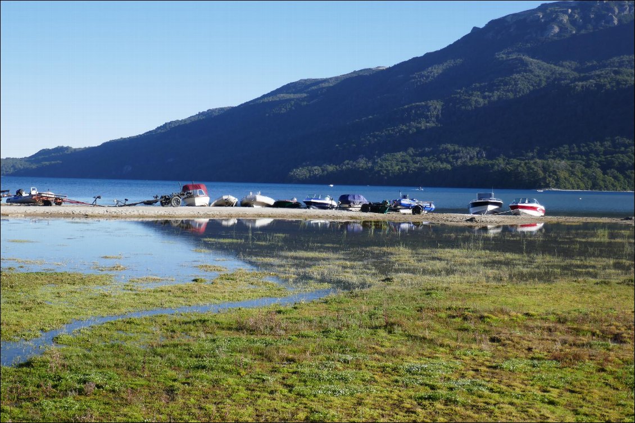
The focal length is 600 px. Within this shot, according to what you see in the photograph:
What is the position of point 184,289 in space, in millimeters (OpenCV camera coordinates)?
(-5123, 3011, 23188)

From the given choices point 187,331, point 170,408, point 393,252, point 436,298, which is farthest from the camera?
point 393,252

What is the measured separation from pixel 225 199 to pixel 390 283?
169ft

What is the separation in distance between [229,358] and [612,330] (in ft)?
38.4

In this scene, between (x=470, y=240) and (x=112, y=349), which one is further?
(x=470, y=240)

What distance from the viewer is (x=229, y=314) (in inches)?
754

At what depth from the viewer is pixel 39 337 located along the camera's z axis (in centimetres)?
1600

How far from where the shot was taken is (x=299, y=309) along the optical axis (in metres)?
20.3

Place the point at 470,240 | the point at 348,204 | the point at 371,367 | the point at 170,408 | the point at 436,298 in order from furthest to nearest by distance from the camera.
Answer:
the point at 348,204
the point at 470,240
the point at 436,298
the point at 371,367
the point at 170,408

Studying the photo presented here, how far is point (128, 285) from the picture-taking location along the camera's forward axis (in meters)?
23.8

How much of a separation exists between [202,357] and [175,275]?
13.0 metres

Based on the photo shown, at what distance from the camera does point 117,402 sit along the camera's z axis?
1176cm

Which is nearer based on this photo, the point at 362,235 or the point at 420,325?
the point at 420,325

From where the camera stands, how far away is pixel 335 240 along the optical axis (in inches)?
1742

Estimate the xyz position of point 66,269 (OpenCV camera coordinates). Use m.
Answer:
(-11.36, 2.64, 27.17)

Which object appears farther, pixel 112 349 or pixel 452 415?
pixel 112 349

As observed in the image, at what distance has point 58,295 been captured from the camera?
831 inches

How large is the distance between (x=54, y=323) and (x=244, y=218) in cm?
4705

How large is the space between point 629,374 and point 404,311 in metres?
7.09

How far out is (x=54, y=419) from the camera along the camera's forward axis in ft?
36.1

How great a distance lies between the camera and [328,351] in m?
15.3

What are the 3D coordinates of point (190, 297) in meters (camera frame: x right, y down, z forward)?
(-4.61, 3.11, 21.77)

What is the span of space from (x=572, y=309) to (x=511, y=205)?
197 ft
